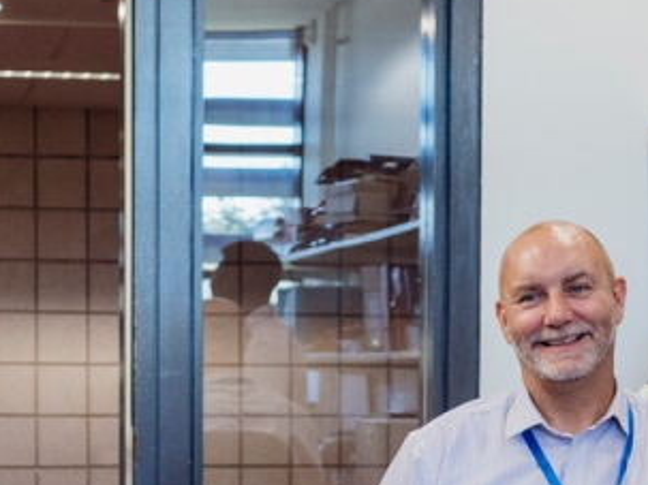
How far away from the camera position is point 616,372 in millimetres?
3540

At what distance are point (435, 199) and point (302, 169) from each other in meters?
0.25

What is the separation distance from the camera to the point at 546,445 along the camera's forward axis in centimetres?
282

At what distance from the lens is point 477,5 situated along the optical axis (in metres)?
3.52

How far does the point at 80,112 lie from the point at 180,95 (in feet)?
16.3

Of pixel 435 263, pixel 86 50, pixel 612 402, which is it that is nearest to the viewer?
pixel 612 402

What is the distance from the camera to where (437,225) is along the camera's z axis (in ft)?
11.5

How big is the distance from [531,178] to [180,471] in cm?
79

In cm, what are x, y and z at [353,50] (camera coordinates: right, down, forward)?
(5, -34, 355)

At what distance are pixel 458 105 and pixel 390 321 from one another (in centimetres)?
40

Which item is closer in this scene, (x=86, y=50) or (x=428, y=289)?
(x=428, y=289)

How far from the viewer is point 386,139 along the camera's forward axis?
141 inches

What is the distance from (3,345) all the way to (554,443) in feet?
18.5

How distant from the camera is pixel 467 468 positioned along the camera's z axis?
2820 mm

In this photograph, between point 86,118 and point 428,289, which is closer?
point 428,289

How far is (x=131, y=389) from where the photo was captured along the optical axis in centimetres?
346

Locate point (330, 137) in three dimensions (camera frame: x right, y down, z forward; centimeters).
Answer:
(1, -18, 358)

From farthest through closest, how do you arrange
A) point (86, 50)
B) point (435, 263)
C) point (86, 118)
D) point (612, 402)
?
point (86, 118)
point (86, 50)
point (435, 263)
point (612, 402)

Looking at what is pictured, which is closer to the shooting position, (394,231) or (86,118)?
(394,231)

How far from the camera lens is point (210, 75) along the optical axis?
3485 millimetres

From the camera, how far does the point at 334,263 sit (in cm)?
359

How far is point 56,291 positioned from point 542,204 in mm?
5038

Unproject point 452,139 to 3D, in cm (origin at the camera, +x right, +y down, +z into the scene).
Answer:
(22, -18, 349)
